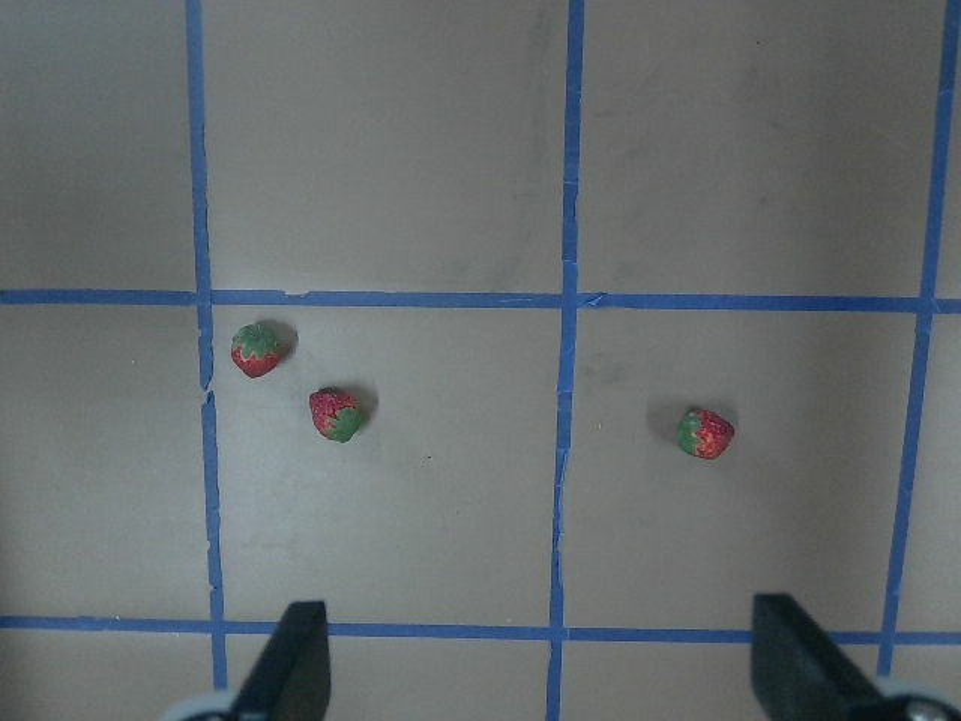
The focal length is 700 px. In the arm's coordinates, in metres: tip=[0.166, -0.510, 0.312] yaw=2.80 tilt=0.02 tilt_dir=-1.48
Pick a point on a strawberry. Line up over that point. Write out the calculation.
Strawberry: pixel (256, 349)
Where the gripper would land: (508, 407)
Error right in the image: about -0.159 m
Error up in the image: about 0.045 m
Image right, in the arm's axes = (cos(yaw), sin(yaw)) = (cos(2.80), sin(2.80)) = (-0.942, 0.335)
Image up, in the arm's axes = (-sin(yaw), cos(yaw)) = (-0.335, -0.942)
Move = error right * image right + error up * image up = -0.159 * (-0.942, 0.335) + 0.045 * (-0.335, -0.942) = (0.135, -0.096) m
New position = tip + move = (0.166, -0.510) + (0.135, -0.096) = (0.301, -0.606) m
Distance to move = sqrt(0.135^2 + (-0.096)^2) = 0.166 m
Lined up before the move (within 0.02 m)? 0.166 >= 0.02, so no
